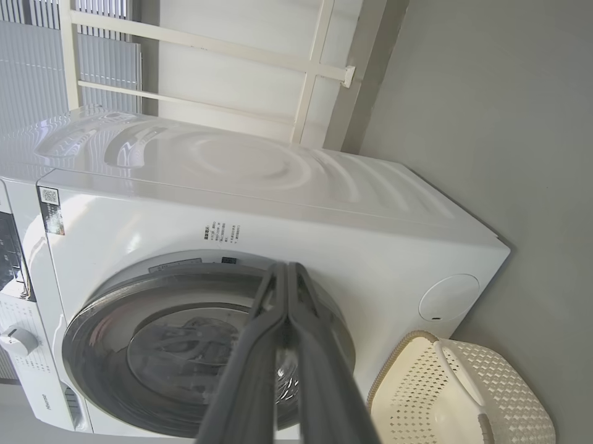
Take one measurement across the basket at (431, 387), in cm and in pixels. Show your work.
Actual size ≈ 24.2 cm
Endpoints: (372, 387), (528, 387)
Apparent size = 528 − 372 = 156 px
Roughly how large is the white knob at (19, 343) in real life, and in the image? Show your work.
Actual size ≈ 5.2 cm
Endpoints: (8, 329), (28, 354)
Apparent size = √((28 − 8)² + (354 − 329)²) = 32 px
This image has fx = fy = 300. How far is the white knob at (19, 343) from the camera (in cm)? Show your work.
Depth = focal length × actual size ÷ apparent size = 300 × 5.2 ÷ 32 = 48.8 cm
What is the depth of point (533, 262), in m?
0.413
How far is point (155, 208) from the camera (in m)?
0.355
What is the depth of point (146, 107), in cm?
106.3
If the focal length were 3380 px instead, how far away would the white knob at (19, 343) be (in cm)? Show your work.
Depth = focal length × actual size ÷ apparent size = 3380 × 5.2 ÷ 32 = 549.2 cm
